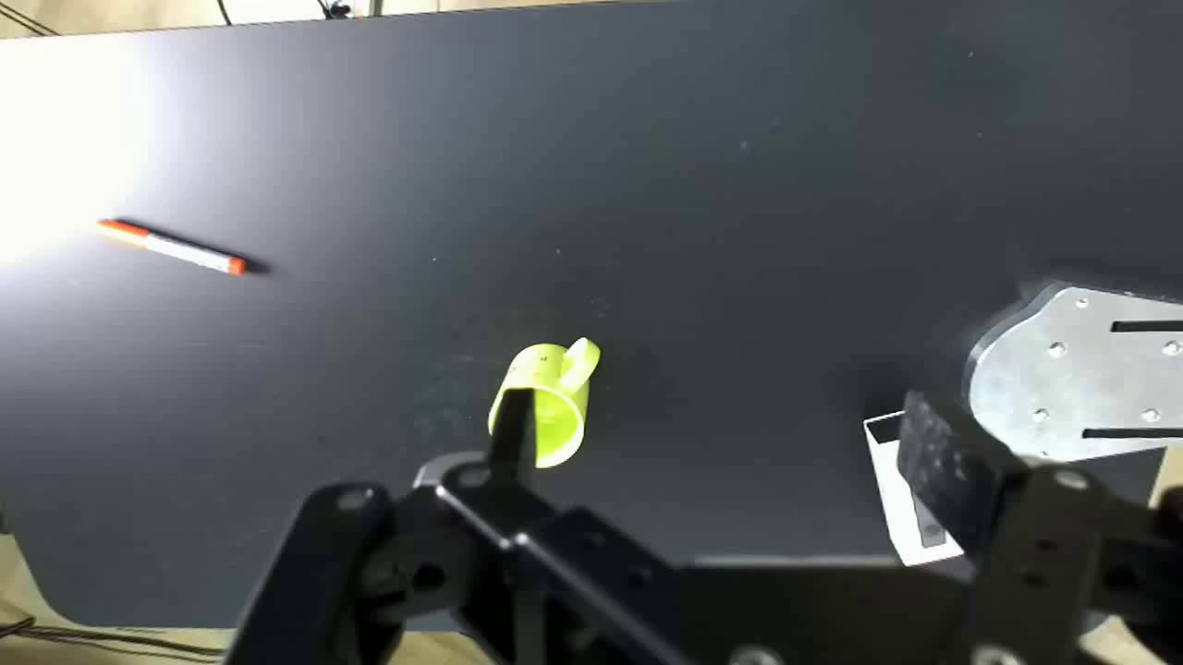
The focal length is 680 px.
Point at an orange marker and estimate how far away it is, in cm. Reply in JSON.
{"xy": [116, 229], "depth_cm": 64.1}
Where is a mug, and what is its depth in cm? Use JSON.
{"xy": [552, 368], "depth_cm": 63.2}
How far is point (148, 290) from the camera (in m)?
0.68
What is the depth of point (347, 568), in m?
0.09
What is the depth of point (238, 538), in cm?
81.5
